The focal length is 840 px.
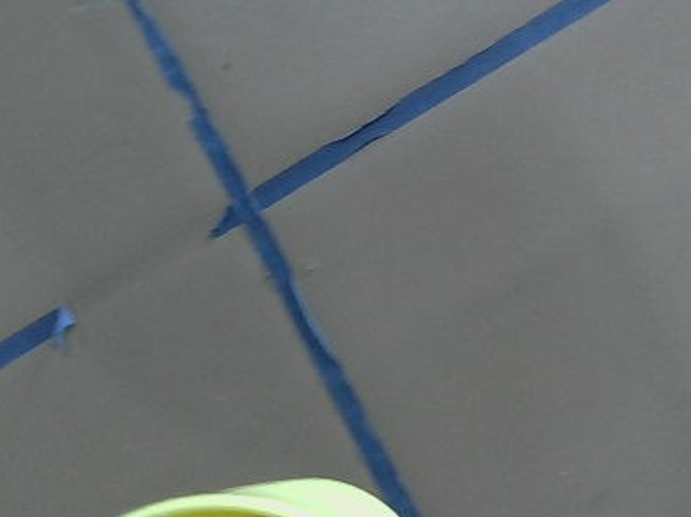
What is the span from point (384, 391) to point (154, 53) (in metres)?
0.169

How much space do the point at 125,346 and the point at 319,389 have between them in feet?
0.265

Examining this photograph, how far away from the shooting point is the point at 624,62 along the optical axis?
32.9 cm

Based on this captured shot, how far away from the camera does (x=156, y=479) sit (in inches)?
13.32

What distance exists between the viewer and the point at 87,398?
13.53 inches

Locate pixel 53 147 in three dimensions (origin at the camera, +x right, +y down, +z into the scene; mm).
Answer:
(-122, -47, 353)

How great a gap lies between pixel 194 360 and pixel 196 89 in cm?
11.2

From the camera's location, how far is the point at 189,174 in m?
0.345

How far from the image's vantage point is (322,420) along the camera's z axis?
0.333 metres

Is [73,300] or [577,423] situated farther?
[73,300]

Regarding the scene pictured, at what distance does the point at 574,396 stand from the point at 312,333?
105mm

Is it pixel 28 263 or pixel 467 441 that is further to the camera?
pixel 28 263

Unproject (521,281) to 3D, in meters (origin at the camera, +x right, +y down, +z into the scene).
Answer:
(0.069, 0.009, 0.328)

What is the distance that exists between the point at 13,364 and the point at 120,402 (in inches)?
1.88

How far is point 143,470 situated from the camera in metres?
0.339

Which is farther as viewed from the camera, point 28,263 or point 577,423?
point 28,263

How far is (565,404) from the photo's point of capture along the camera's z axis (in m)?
0.323

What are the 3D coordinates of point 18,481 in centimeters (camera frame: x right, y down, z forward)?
(-13.1, 9.0, 34.4)

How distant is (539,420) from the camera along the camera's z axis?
12.74 inches

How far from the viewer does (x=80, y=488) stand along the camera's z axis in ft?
1.121

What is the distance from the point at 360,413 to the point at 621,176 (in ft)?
0.455
